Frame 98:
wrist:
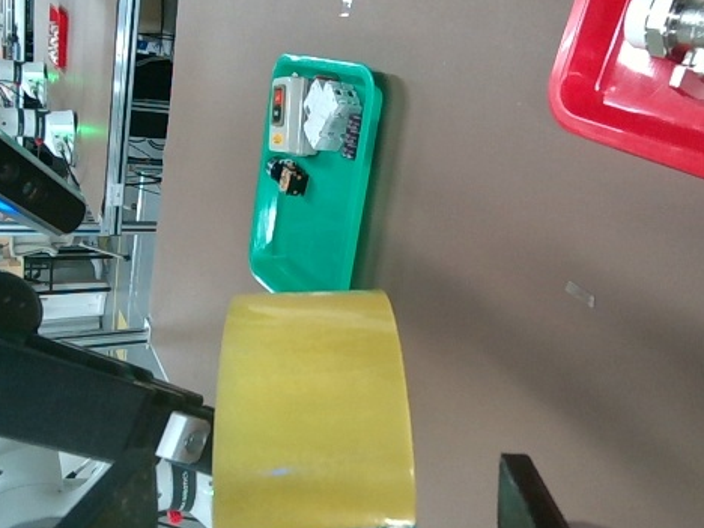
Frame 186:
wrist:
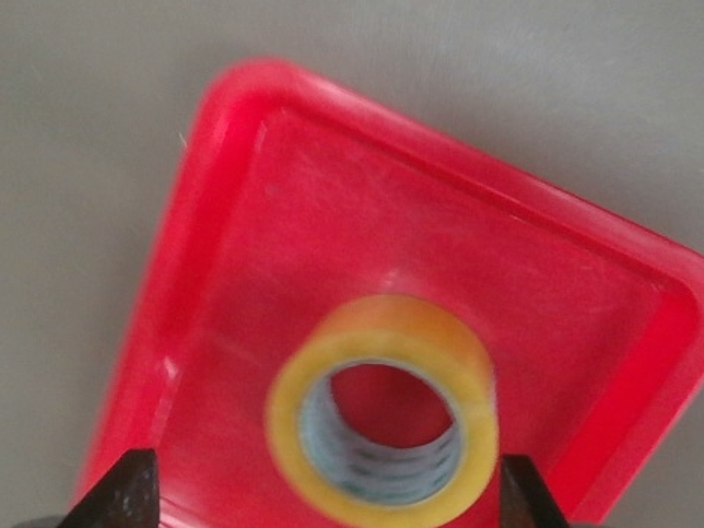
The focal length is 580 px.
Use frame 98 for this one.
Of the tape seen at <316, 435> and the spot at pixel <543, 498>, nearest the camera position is the spot at pixel <543, 498>.
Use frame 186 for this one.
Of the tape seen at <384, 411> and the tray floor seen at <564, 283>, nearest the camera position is the tray floor.
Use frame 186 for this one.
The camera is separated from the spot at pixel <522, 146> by 275 millimetres.
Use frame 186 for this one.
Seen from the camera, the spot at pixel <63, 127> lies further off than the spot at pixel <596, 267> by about 45 millimetres.
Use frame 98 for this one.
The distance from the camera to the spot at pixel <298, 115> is 740 millimetres.
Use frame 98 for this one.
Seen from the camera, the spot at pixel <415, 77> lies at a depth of 614 millimetres.
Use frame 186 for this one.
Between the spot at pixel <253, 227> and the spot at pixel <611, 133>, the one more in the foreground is the spot at pixel <611, 133>.
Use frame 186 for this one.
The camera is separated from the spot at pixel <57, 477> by 400 millimetres.
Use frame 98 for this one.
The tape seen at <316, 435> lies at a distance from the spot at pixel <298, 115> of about 628 millimetres.
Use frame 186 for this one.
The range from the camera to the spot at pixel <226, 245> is 322 millimetres.
